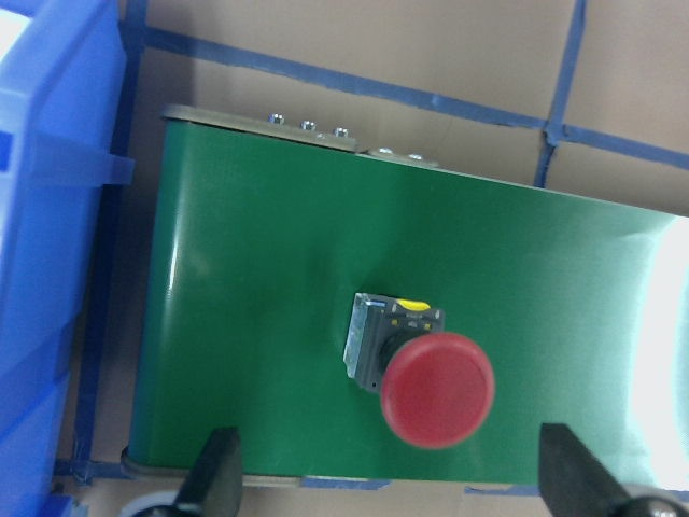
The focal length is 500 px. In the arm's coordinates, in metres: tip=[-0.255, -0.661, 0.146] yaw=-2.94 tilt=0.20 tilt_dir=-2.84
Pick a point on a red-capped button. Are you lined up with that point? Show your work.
Red-capped button: at (438, 381)
Going straight down, the gripper lands at: (350, 382)
Error right in the picture ≈ 0.024 m
Error up in the picture ≈ 0.012 m
Picture right, in the arm's axes = (cos(yaw), sin(yaw)) = (cos(-2.94), sin(-2.94)) = (-0.980, -0.200)
Picture up, in the arm's axes = (-sin(yaw), cos(yaw)) = (0.200, -0.980)
Move = error right · picture right + error up · picture up = 0.024 · (-0.980, -0.200) + 0.012 · (0.200, -0.980) = (-0.021, -0.017) m
Goal = tip + move = (-0.255, -0.661) + (-0.021, -0.017) = (-0.276, -0.678) m
Distance to move = √((-0.021)² + (-0.017)²) = 0.027 m
Lined up (within 0.02 m)? 0.027 ≥ 0.02, so no
